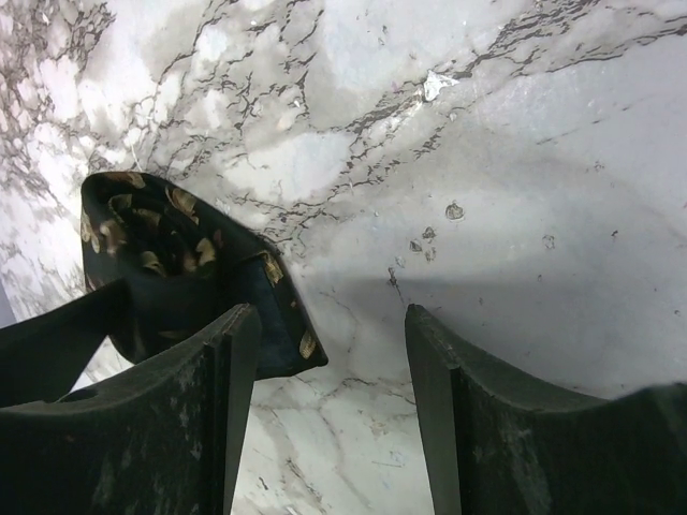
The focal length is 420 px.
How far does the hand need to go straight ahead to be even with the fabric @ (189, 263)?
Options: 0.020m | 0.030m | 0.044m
0.044m
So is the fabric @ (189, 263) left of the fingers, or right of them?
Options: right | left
left
